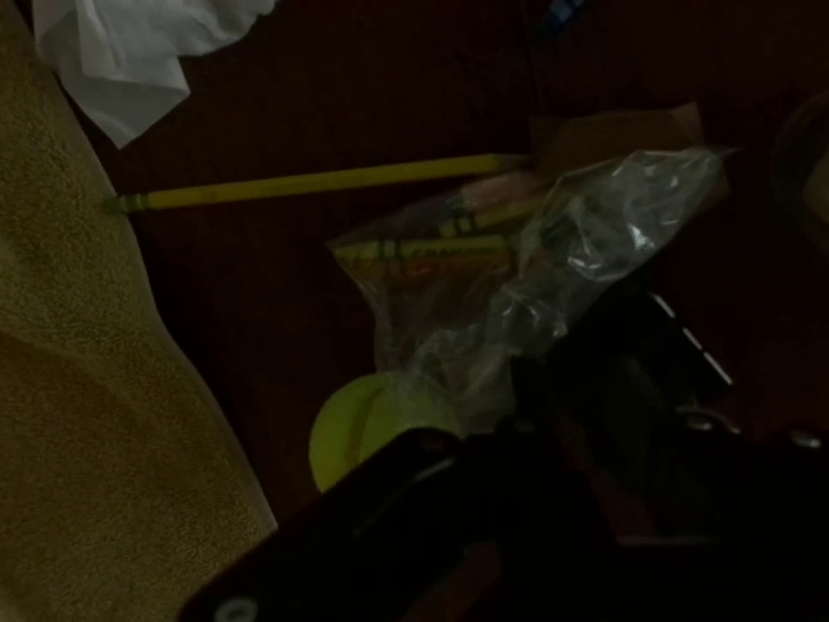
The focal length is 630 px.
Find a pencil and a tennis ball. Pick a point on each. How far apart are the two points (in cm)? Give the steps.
Pencil: at (313, 184), depth ≈ 26.0 cm
Tennis ball: at (356, 423), depth ≈ 25.1 cm
Offset across the image ≈ 9.9 cm
Depth offset = 26.0 - 25.1 = 0.9 cm
Straight-line distance = √(offset across the image² + depth offset²) = √(9.9² + 0.9²) = 9.9 cm
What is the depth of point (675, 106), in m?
0.243
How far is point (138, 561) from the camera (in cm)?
33.6
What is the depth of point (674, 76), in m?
0.239
